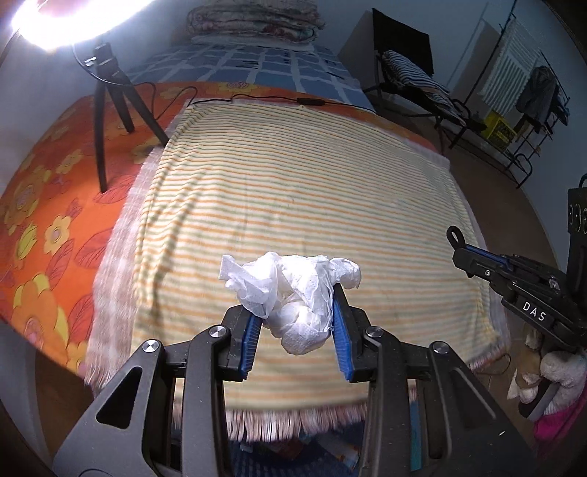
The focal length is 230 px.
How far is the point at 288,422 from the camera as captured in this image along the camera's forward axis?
0.506 feet

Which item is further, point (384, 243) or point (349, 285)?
point (384, 243)

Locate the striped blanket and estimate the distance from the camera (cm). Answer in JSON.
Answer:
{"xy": [301, 191], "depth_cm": 29.7}

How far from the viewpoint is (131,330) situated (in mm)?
160

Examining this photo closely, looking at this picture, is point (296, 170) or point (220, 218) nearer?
point (220, 218)

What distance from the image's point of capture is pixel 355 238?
10.98 inches

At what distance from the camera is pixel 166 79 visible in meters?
0.501

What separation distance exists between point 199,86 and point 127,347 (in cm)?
56.6

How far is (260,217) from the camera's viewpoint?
262 millimetres

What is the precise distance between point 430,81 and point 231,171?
123.6cm

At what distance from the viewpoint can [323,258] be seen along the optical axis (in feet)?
0.392

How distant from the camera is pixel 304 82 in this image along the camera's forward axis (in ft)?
2.069

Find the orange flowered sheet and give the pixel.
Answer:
(44, 205)

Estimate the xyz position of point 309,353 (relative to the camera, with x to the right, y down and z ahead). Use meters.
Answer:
(0.015, 0.116, 0.195)

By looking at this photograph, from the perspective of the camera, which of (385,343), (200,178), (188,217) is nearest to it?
(385,343)

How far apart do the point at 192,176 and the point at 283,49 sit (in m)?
1.095

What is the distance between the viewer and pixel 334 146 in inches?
14.79

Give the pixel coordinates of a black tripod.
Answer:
[100,116]

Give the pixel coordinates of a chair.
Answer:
(403, 42)

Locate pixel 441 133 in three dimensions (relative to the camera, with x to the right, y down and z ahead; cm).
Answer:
(96.4, -65.0, 115.7)

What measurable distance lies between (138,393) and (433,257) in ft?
1.205
